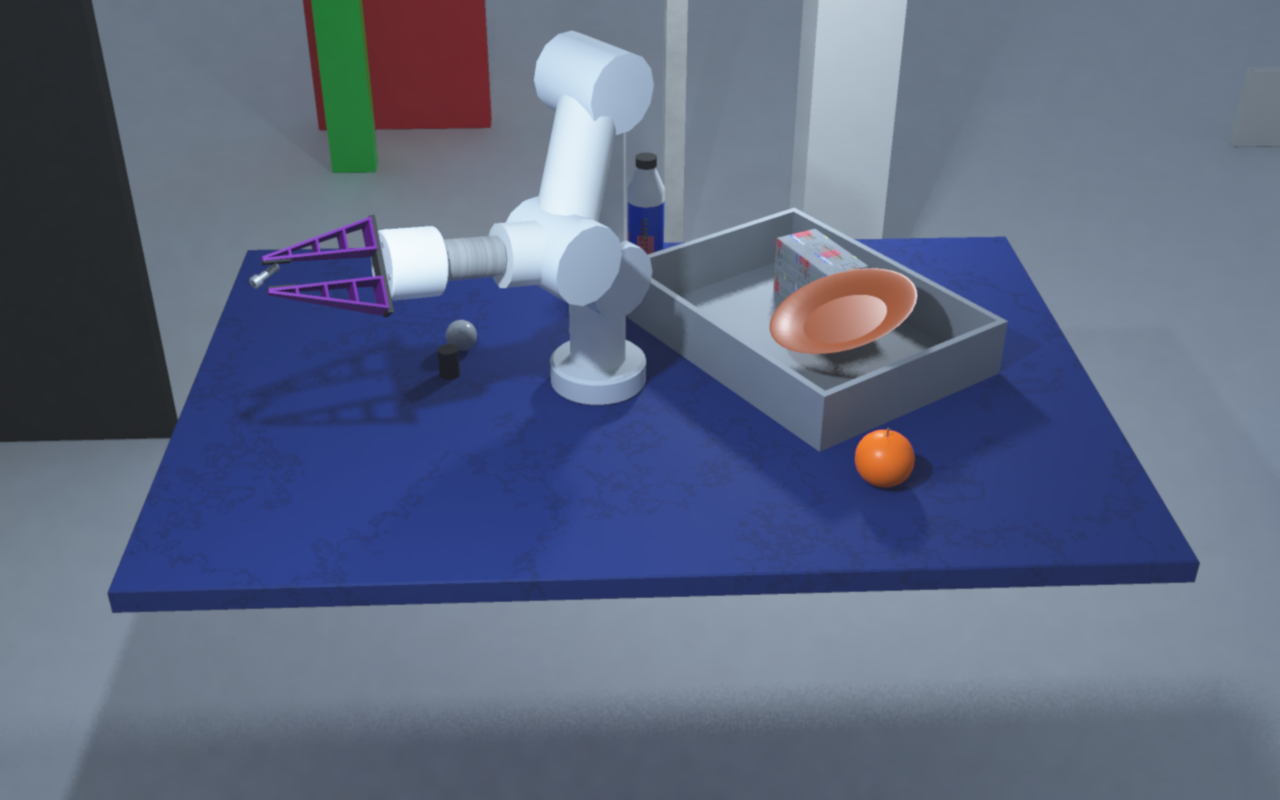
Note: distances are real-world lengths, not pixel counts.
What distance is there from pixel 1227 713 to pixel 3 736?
6.194 ft

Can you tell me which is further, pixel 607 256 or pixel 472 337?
pixel 472 337

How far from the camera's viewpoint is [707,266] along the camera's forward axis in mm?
1957

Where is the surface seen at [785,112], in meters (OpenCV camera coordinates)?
(0.445, -0.880, 4.352)

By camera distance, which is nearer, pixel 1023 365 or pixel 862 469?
pixel 862 469

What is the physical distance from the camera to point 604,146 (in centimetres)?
152.2

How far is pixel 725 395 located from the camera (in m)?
1.74

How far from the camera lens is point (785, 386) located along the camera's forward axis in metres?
1.66

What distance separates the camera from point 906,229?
3.67m

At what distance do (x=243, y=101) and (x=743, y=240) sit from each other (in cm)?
288.4

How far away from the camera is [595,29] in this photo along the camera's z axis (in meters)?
5.01

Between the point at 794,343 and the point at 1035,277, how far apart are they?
1.90 m

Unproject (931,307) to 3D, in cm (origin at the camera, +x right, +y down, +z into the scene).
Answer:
(37.7, -12.0, 183.8)

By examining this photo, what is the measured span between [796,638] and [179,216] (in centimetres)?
217.7

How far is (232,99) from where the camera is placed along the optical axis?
442.6 cm

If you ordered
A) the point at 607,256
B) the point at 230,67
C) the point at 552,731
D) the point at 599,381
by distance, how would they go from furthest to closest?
the point at 230,67, the point at 552,731, the point at 599,381, the point at 607,256

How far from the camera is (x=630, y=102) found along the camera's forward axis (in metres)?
1.54
